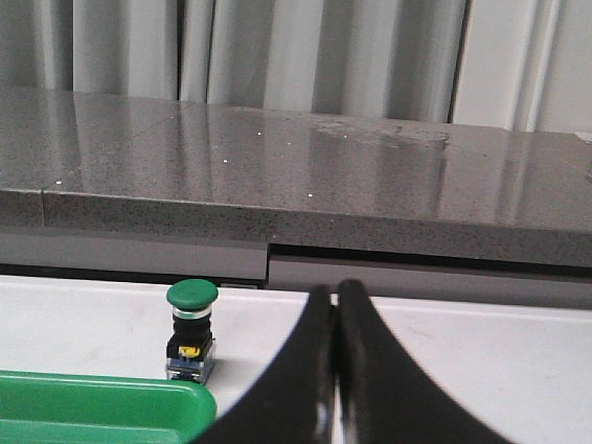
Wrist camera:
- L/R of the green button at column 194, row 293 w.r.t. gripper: left
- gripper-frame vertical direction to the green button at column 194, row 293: down
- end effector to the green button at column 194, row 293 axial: 24 cm
